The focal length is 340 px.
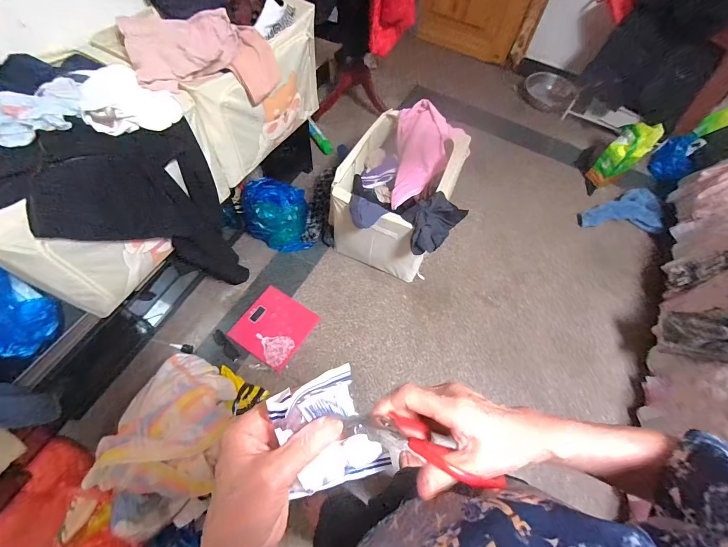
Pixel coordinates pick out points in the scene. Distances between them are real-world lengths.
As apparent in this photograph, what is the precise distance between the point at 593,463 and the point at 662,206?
2073 mm

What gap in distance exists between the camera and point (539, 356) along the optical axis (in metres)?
1.451

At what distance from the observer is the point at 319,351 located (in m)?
1.411

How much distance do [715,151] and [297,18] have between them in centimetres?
233.3

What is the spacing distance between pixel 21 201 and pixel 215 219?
49.6cm

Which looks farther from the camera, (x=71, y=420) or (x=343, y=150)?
(x=343, y=150)

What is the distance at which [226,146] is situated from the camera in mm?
1155

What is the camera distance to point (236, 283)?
1.520m

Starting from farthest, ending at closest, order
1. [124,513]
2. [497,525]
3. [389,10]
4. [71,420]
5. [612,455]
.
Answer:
[389,10]
[71,420]
[124,513]
[612,455]
[497,525]

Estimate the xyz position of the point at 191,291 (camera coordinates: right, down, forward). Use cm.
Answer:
(-75.5, 7.8, 147.8)

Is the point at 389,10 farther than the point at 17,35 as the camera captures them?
Yes

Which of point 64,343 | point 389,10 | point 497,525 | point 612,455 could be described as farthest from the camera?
point 389,10

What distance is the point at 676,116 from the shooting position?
6.440ft

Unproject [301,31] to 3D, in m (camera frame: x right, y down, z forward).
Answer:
(-0.220, -0.859, 1.200)

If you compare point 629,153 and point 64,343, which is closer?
point 64,343

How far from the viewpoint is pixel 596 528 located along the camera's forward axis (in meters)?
0.197

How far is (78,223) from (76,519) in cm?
95.6

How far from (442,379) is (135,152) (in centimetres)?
128.1

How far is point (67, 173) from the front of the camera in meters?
0.789

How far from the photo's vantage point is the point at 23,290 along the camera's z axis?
1019 mm

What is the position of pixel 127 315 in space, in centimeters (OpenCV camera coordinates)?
(-93.0, 16.4, 132.7)

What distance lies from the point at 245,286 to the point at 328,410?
137.5cm

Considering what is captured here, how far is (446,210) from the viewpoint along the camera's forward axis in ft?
4.195
